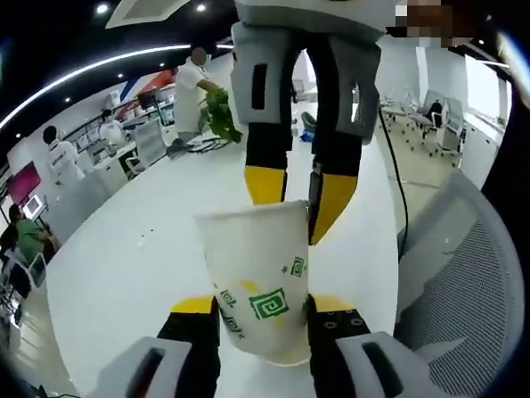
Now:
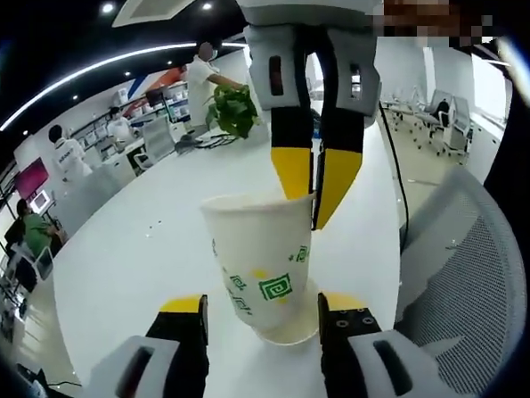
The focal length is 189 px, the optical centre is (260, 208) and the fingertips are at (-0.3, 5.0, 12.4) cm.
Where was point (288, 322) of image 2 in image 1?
[286, 345]
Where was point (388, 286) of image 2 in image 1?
[387, 292]
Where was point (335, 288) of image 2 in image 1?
[326, 291]
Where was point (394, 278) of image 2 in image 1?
[392, 286]
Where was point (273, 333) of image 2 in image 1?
[269, 356]
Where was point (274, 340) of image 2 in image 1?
[272, 361]
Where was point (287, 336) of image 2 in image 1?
[285, 358]
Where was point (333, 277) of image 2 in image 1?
[330, 281]
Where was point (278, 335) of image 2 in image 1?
[275, 358]
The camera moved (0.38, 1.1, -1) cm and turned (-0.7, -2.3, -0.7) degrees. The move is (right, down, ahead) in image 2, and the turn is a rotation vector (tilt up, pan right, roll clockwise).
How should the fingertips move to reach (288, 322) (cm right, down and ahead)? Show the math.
In image 1: (286, 345)
Lens distortion: too large to triangulate
Depth ≈ 12.4 cm
Right of the camera ≈ 2.2 cm
Down from the camera ≈ 8.6 cm
From the fingertips = (right, down, depth) − fingertips = (2.2, 8.6, 12.4) − (-0.3, 5.0, 12.4) = (2.5, 3.6, 0.0) cm
Between the fingers? no
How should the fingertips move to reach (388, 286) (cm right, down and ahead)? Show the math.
In image 1: (387, 292)
Lens distortion: too large to triangulate
Depth ≈ 23.4 cm
Right of the camera ≈ 20.7 cm
Down from the camera ≈ 12.4 cm
From the fingertips = (right, down, depth) − fingertips = (20.7, 12.4, 23.4) − (-0.3, 5.0, 12.4) = (21.0, 7.4, 11.0) cm
Between the fingers? no
